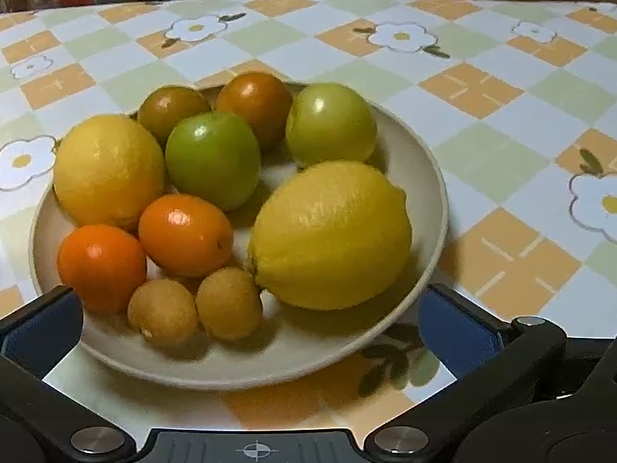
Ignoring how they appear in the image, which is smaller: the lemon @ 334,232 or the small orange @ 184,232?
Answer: the small orange
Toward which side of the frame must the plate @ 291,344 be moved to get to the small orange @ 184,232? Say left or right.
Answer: left
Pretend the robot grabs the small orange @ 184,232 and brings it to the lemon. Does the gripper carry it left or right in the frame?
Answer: right
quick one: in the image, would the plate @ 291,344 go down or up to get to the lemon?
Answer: up
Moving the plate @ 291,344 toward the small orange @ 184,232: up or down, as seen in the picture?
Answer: up
